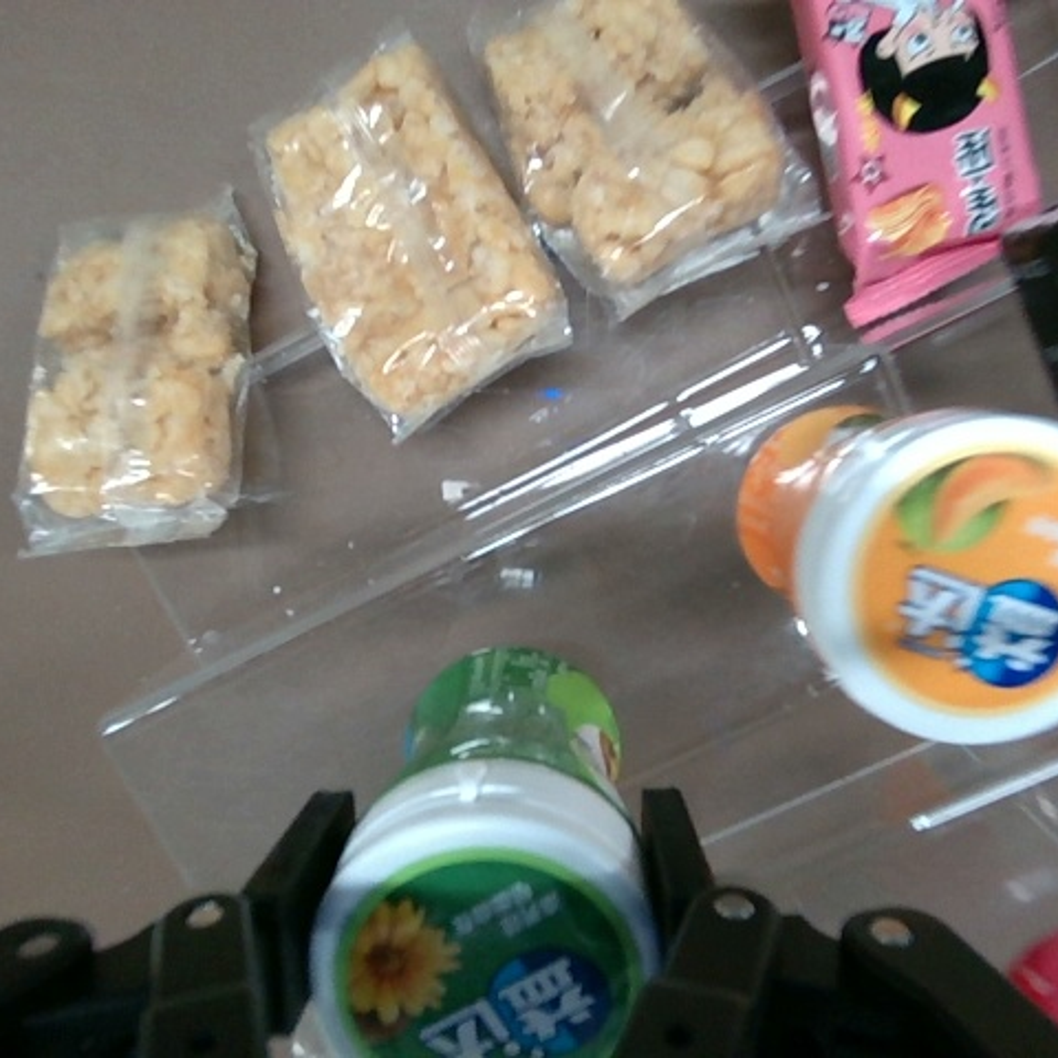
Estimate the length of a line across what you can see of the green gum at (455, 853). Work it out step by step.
Physical span: about 4.4 cm
Opposite edges: (344, 853), (640, 853)
Apparent span = 640 - 344 = 296 px
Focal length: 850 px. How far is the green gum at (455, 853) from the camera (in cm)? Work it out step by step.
Depth = focal length * physical span / apparent span = 850 * 4.4 / 296 = 12.6 cm
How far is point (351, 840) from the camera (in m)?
0.130
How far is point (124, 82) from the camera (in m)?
0.290
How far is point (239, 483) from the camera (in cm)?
26.9
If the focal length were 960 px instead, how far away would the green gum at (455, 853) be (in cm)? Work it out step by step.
Depth = focal length * physical span / apparent span = 960 * 4.4 / 296 = 14.3 cm
